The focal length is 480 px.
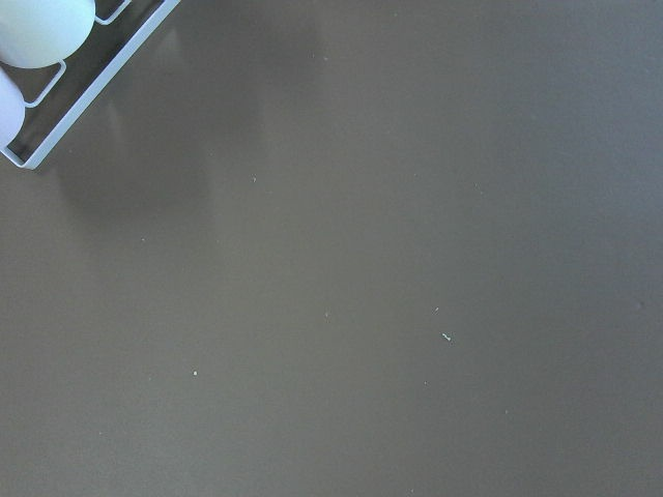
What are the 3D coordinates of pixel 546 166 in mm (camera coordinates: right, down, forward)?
(171, -68, 384)

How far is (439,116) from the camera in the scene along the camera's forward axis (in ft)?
1.259

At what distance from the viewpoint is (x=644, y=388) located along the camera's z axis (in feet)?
1.282

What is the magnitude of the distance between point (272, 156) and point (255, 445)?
23.7 cm

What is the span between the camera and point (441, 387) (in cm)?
39.3

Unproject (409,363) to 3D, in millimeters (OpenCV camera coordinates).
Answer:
(63, 92, 393)

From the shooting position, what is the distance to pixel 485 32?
38.0 cm

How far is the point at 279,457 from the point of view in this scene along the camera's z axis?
39.8 cm

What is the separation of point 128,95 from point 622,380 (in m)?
0.461

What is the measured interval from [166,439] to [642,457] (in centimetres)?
39.3

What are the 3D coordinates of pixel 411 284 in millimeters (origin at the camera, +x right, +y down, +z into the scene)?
(65, 27, 390)

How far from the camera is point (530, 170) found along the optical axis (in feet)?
1.262

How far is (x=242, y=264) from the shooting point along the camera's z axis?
1.284ft

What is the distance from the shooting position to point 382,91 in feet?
1.259

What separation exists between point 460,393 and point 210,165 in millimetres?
275

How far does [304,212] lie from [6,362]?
0.277m

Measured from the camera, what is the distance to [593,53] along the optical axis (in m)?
0.380

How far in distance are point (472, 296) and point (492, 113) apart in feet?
0.483
